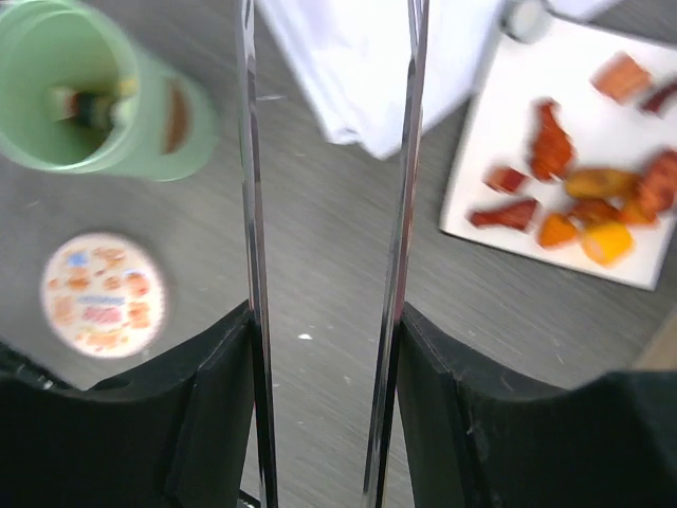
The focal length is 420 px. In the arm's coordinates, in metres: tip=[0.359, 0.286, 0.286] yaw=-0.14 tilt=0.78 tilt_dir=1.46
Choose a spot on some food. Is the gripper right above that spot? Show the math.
Food: pixel (577, 196)
Where the gripper would land: (338, 252)
Gap right in the image ≈ 0.221 m
Gap up in the image ≈ 0.055 m
Image right, in the arm's axes = (cos(yaw), sin(yaw)) = (cos(-0.14), sin(-0.14)) = (0.990, -0.140)
Image up, in the arm's axes = (-sin(yaw), cos(yaw)) = (0.140, 0.990)
Move = gap right * image right + gap up * image up = 0.221 * (0.990, -0.140) + 0.055 * (0.140, 0.990) = (0.226, 0.024) m
New position = tip + move = (0.359, 0.286) + (0.226, 0.024) = (0.585, 0.310) m
Distance to move = sqrt(0.226^2 + 0.024^2) = 0.227 m
Lined up (within 0.02 m)? 0.227 >= 0.02, so no
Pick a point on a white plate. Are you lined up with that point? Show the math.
White plate: pixel (497, 127)
Where the gripper would land: (338, 252)
Gap right in the image ≈ 0.147 m
Gap up in the image ≈ 0.119 m
Image right, in the arm's axes = (cos(yaw), sin(yaw)) = (cos(-0.14), sin(-0.14)) = (0.990, -0.140)
Image up, in the arm's axes = (-sin(yaw), cos(yaw)) = (0.140, 0.990)
Move = gap right * image right + gap up * image up = 0.147 * (0.990, -0.140) + 0.119 * (0.140, 0.990) = (0.162, 0.097) m
New position = tip + move = (0.359, 0.286) + (0.162, 0.097) = (0.521, 0.383) m
Distance to move = sqrt(0.162^2 + 0.097^2) = 0.189 m
Lined up (within 0.02 m)? 0.189 >= 0.02, so no
